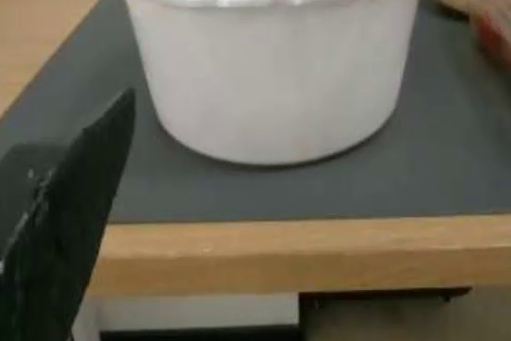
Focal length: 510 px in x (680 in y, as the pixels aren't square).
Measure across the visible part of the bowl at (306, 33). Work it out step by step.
Actual size ≈ 17.9 cm
Edges: (134, 33), (411, 33)
Size in the image = 411 - 134 = 277 px
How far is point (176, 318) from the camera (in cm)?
126.6
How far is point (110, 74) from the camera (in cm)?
44.6
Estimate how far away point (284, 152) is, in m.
0.33
